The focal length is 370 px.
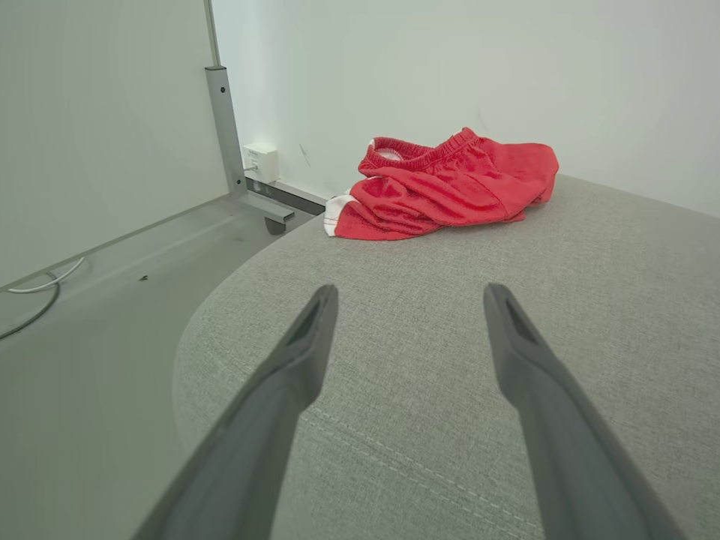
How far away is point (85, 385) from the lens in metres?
0.606

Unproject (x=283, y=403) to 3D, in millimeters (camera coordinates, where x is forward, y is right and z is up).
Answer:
(78, -16, -28)

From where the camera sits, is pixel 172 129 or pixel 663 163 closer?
pixel 663 163

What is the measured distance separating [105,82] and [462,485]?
2.895 feet

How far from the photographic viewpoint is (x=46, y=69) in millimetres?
650

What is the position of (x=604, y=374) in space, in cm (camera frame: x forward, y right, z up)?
(21.4, 15.8, -6.8)

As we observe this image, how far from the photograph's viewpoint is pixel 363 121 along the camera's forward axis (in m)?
0.871

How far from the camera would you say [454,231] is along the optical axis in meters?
0.349

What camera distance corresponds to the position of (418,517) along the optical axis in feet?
0.585

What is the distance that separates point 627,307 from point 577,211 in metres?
0.159

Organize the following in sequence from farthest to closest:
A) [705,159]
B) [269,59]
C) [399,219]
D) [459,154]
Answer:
[269,59] > [705,159] > [459,154] > [399,219]

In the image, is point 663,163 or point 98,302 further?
point 98,302

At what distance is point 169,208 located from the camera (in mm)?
895

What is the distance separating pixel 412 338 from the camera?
25.2 cm

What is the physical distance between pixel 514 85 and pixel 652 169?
0.948 feet

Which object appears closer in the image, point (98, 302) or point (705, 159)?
point (705, 159)

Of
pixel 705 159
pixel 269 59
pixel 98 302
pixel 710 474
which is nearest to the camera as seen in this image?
pixel 710 474

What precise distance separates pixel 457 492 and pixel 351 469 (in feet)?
0.192

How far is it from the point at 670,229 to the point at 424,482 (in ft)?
1.234

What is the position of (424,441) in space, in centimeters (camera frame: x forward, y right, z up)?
(19.6, 3.6, -9.6)

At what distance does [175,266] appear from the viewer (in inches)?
34.79

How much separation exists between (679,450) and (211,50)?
1038 millimetres

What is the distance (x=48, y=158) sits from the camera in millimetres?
693
